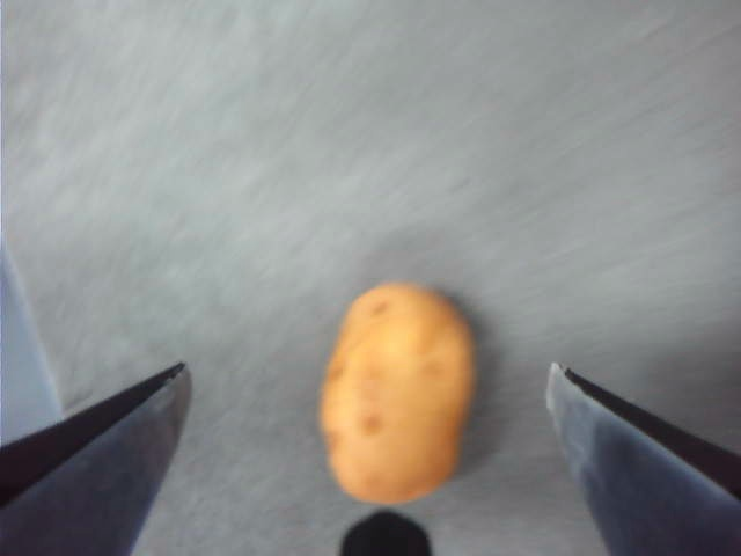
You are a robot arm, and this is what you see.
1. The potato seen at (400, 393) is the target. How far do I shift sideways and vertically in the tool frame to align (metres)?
right: 0.008 metres, down: 0.042 metres
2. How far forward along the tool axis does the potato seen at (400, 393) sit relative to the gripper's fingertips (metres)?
0.056 metres
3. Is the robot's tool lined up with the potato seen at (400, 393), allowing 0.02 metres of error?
no
